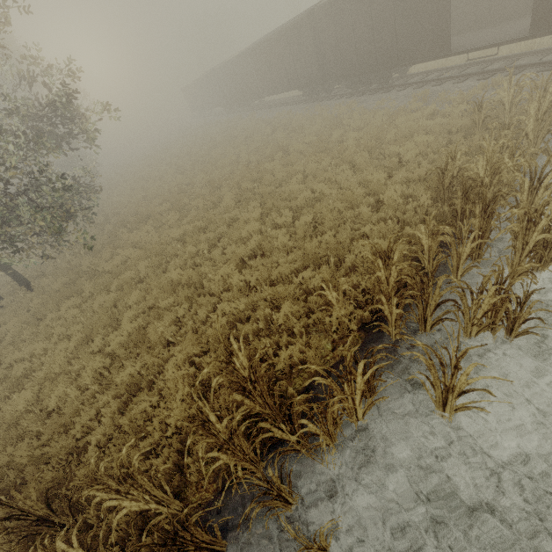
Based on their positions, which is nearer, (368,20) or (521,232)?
(521,232)

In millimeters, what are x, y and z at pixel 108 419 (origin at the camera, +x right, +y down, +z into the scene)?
(-3306, 2831, 5588)

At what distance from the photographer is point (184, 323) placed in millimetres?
7310

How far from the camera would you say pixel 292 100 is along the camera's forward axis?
23896mm

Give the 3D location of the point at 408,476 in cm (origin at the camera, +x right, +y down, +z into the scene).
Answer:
(174, 264, 370)

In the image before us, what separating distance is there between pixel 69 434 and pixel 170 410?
2.49 m

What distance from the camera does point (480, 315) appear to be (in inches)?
165

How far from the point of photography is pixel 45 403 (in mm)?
6244

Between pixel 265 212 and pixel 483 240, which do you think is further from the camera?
pixel 265 212

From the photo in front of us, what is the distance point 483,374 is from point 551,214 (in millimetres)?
2647

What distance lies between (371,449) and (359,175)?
8387 millimetres

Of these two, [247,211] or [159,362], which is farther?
[247,211]

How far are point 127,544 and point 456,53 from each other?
673 inches

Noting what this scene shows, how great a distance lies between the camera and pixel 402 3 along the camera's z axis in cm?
1179

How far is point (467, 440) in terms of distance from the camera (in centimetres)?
376

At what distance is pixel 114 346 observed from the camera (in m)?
7.11

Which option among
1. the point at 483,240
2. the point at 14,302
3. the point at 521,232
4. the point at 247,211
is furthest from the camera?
the point at 14,302

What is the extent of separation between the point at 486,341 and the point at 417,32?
13905 mm

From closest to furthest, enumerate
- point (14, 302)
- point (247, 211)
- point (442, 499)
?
point (442, 499), point (247, 211), point (14, 302)

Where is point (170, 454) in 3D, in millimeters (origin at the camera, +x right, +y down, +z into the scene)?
(-1652, 2809, 4449)

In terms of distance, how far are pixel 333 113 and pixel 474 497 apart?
18.8m
